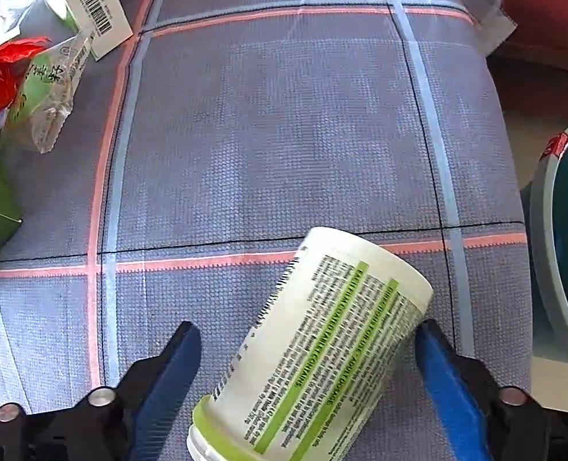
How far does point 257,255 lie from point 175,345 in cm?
6.3

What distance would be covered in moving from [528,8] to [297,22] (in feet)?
1.136

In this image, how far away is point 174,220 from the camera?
0.160m

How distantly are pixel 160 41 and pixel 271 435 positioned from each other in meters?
0.220

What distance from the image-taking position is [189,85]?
0.180 m

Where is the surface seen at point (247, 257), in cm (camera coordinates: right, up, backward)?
(-1.6, -1.2, -15.3)

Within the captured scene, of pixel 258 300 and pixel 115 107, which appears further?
pixel 115 107

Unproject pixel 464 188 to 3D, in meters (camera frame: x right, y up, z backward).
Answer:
(0.085, 0.021, -0.152)

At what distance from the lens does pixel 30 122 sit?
155 millimetres

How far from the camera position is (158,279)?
0.506 ft

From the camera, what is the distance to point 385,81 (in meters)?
0.170

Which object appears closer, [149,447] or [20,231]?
[149,447]

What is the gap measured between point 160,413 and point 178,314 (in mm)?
73

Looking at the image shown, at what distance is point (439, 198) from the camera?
15.2 centimetres

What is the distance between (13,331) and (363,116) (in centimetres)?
22.7

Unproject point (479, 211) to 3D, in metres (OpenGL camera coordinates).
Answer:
(0.091, 0.009, -0.148)

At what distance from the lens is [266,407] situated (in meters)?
0.093

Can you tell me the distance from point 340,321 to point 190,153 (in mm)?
113

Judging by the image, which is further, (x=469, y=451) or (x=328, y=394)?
(x=328, y=394)

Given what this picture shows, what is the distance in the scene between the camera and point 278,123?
0.168 meters

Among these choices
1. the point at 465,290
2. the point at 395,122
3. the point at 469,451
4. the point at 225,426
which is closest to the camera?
the point at 469,451

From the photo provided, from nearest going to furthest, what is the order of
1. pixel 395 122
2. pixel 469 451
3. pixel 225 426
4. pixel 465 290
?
pixel 469 451 < pixel 225 426 < pixel 465 290 < pixel 395 122

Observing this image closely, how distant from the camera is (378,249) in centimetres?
10.5
